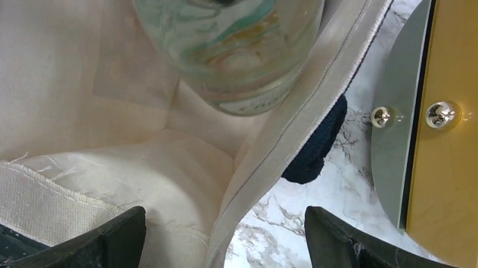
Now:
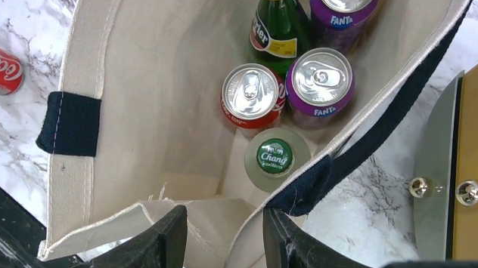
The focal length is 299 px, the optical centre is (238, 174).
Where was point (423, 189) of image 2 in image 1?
[385, 118]
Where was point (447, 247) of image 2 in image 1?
[406, 176]
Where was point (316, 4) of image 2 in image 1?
out of view
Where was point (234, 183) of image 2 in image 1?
[184, 116]
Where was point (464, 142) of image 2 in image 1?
[433, 64]
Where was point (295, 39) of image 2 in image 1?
out of view
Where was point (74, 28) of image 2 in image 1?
out of view
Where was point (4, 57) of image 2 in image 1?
out of view
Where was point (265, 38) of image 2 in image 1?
out of view
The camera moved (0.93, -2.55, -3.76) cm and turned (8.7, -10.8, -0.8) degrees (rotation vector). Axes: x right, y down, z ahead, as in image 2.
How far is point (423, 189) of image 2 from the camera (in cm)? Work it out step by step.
Match in image 1: (385, 118)
Lens distortion: small
Corrected for the turn = (385, 118) rotated by (-8.7, 10.8, 0.8) degrees = (460, 163)
Disparity in x = 460 - 423 = 37 px
Pixels from centre = 460 - 238 = 222 px
Depth = (focal length * move right - pixels from centre * move ahead) / disparity = (299 * 0.93 - 222 * (-3.76)) / 37 = (278.07 - (-834.72)) / 37 = 1112.79 / 37 = 30.1 cm
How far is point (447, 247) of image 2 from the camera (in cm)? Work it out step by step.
Match in image 1: (406, 176)
Lens distortion: small
Corrected for the turn = (406, 176) rotated by (-8.7, 10.8, 0.8) degrees = (493, 229)
Disparity in x = 493 - 447 = 46 px
Pixels from centre = 493 - 238 = 255 px
Depth = (focal length * move right - pixels from centre * move ahead) / disparity = (299 * 0.93 - 255 * (-3.76)) / 46 = (278.07 - (-958.8)) / 46 = 1236.87 / 46 = 26.9 cm
